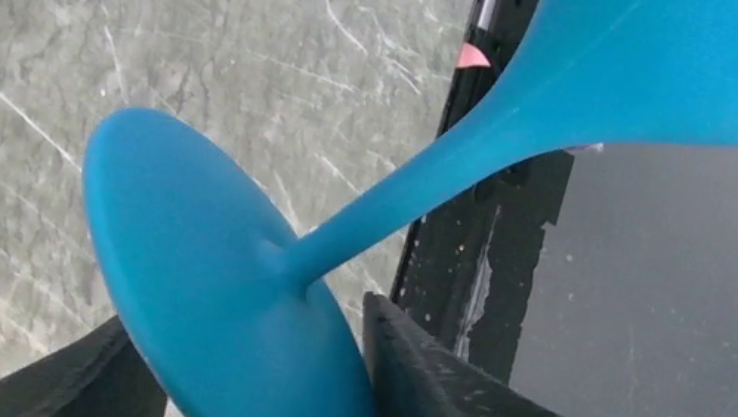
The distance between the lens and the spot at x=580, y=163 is 59 centimeters.
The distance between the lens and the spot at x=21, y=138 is 40 centimeters.
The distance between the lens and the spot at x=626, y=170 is 61 centimeters.
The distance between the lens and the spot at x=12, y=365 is 38 centimeters.
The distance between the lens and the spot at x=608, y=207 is 60 centimeters.
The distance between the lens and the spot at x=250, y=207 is 13 centimeters.
